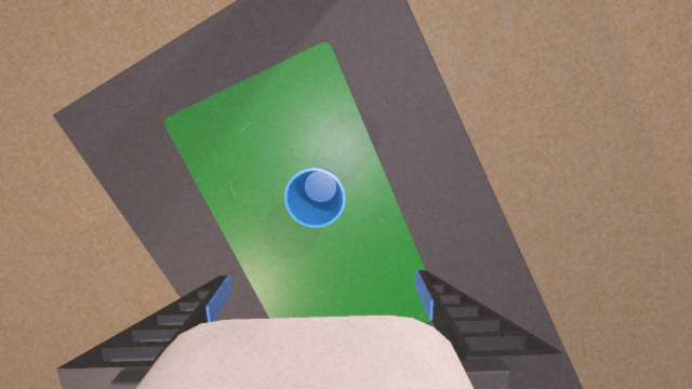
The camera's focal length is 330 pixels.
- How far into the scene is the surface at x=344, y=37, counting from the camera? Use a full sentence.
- The surface at x=344, y=37 has a depth from the camera of 43.6 cm.
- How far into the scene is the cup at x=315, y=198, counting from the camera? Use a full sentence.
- The cup at x=315, y=198 has a depth from the camera of 47.7 cm.
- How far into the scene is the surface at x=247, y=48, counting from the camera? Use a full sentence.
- The surface at x=247, y=48 has a depth from the camera of 44.0 cm.
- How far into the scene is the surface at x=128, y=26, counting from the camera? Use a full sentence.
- The surface at x=128, y=26 has a depth from the camera of 131.6 cm.
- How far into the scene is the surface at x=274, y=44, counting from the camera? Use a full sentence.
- The surface at x=274, y=44 has a depth from the camera of 43.9 cm.
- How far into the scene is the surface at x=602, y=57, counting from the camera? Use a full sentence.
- The surface at x=602, y=57 has a depth from the camera of 131.8 cm.
